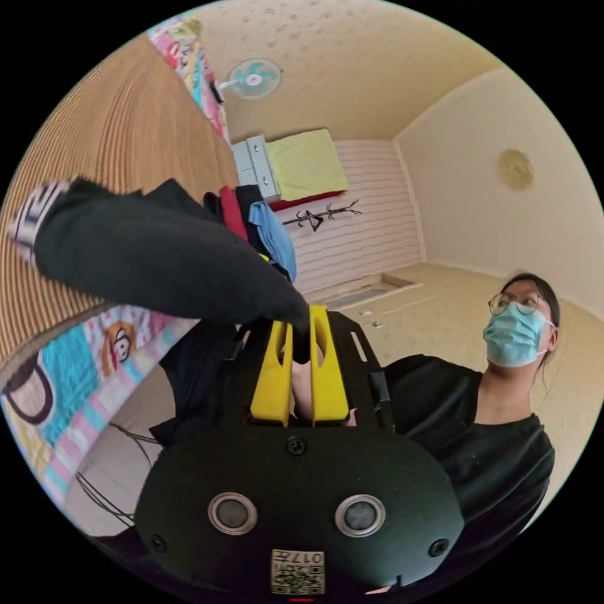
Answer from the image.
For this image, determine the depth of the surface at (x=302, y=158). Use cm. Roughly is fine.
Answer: 189 centimetres.
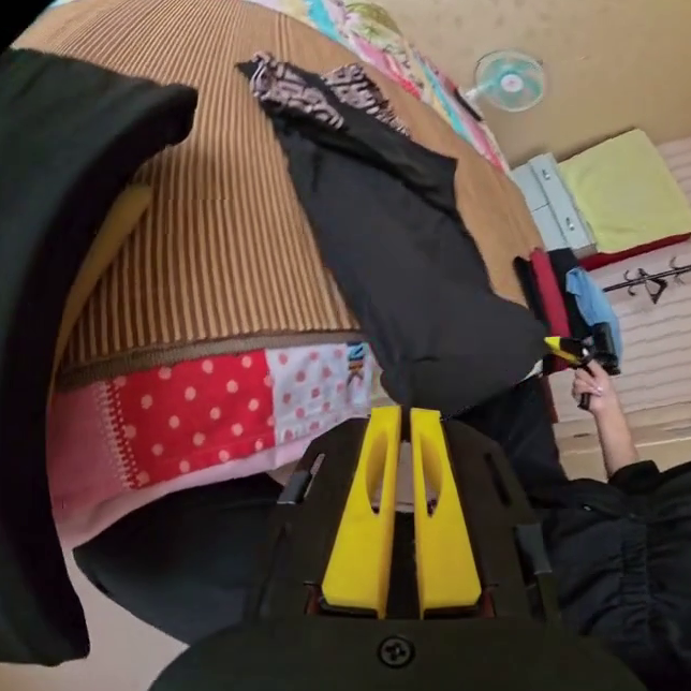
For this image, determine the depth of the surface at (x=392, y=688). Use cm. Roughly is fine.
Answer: 3 centimetres.
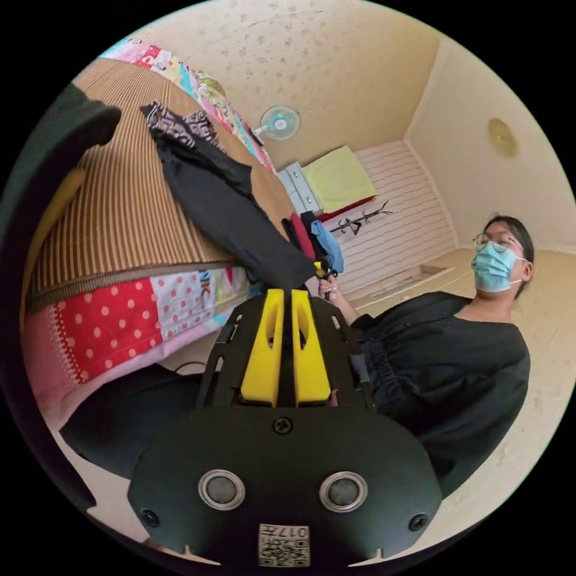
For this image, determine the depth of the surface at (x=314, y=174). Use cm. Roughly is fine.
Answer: 239 centimetres.
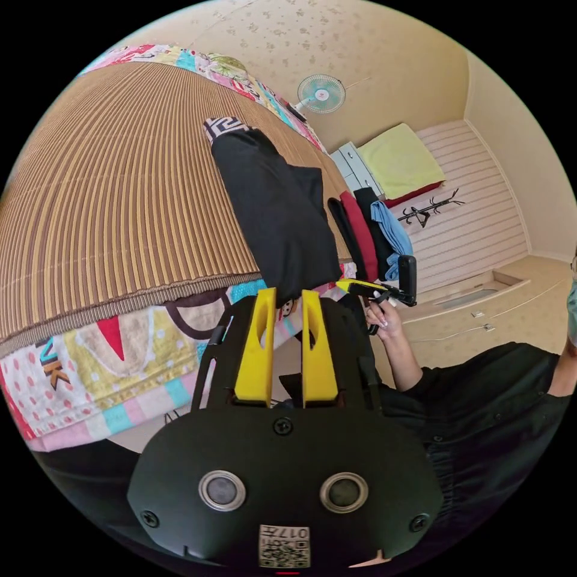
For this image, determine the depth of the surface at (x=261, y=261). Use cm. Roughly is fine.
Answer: 26 centimetres.
